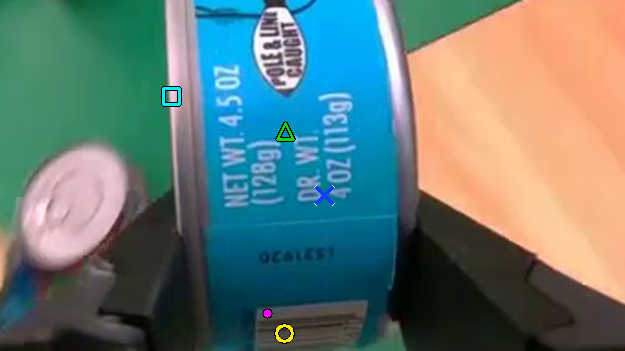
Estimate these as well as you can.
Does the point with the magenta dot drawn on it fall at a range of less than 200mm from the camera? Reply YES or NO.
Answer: YES
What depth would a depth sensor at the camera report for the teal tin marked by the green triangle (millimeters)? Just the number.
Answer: 87
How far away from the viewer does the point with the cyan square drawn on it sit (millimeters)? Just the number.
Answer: 86
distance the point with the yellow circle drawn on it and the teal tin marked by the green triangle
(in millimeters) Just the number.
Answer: 34
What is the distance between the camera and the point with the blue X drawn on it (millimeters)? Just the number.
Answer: 89
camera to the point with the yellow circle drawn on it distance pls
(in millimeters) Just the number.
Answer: 99
